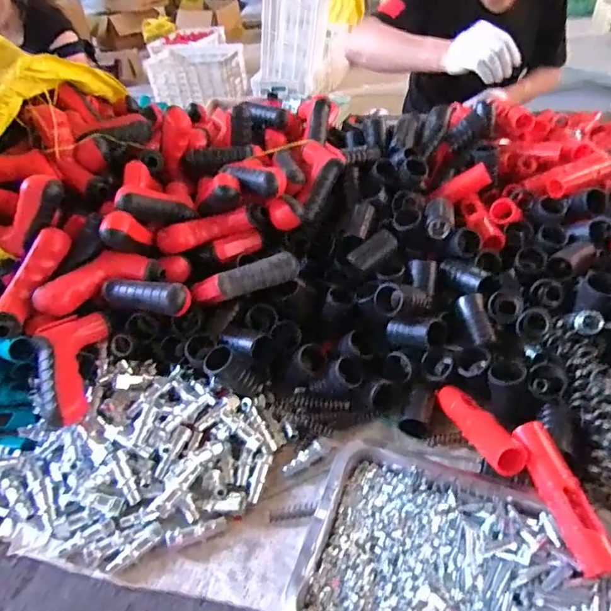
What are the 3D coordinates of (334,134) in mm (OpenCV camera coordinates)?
(47, -276, 749)

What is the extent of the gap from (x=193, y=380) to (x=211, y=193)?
9.38 inches

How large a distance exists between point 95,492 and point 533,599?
0.392 m

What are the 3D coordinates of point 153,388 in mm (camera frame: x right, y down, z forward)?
(-169, 92, 516)

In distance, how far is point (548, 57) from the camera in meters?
1.336

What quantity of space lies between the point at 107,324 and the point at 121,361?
4.8cm

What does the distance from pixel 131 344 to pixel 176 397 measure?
0.090 metres

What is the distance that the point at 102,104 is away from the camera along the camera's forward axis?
0.838 metres

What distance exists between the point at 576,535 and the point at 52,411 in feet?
1.586

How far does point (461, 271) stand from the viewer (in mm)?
564

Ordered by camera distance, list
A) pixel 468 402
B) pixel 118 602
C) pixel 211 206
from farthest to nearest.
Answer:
pixel 211 206
pixel 468 402
pixel 118 602

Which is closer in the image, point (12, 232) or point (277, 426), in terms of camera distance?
point (277, 426)

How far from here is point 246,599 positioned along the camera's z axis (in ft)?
1.289

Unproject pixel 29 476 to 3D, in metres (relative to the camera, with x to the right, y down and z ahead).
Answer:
(-0.285, 0.177, 0.480)

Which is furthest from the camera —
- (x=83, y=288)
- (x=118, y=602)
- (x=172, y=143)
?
(x=172, y=143)

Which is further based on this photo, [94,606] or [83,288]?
[83,288]

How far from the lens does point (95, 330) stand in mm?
536

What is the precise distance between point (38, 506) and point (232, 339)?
250 millimetres

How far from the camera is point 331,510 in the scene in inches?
16.27

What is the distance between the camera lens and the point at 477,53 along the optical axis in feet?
3.091

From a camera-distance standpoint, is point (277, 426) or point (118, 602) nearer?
point (118, 602)

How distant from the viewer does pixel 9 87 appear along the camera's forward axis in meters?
0.584

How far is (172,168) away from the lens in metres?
0.701
